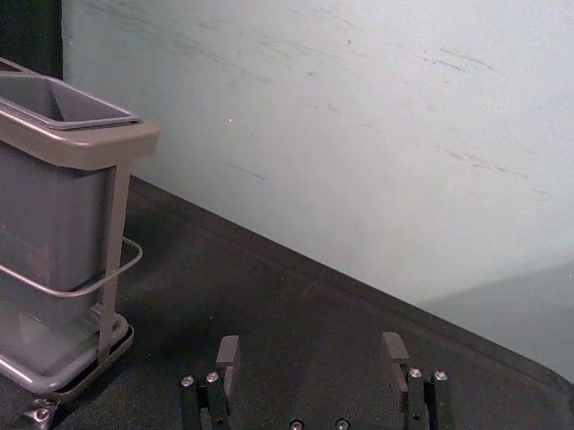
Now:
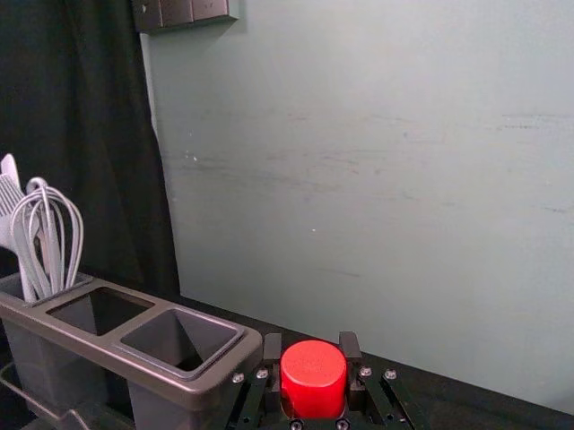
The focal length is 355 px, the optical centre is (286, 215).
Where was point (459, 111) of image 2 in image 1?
[406, 32]
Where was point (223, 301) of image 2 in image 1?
hidden
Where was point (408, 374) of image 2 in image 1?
[292, 256]
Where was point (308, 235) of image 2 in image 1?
[223, 124]
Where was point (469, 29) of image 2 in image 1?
out of view
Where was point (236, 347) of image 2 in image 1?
[125, 127]
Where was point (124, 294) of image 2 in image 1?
out of view
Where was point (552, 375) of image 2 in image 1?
[401, 295]
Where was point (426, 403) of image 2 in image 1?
[302, 280]
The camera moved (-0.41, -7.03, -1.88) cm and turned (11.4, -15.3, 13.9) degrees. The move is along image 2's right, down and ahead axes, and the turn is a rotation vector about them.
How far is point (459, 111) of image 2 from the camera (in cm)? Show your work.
In image 1: (406, 32)
Lens distortion: small
Corrected for the turn = (406, 32) rotated by (-11.4, 15.3, -13.9) degrees = (464, 64)
Parallax in y = 64 - 111 = -47 px
Pixels from centre = 64 - 215 = -151 px
Depth = (focal length · move down - pixels from centre · move ahead) / parallax = (355 · (-7.03) - (-151) · (-1.88)) / (-47) = (-2495.65 - 283.88) / (-47) = -2779.53 / (-47) = 59.1 cm
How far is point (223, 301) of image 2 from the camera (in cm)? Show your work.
In image 1: hidden, so can't triangulate
Depth by eye ≈ 96.0 cm
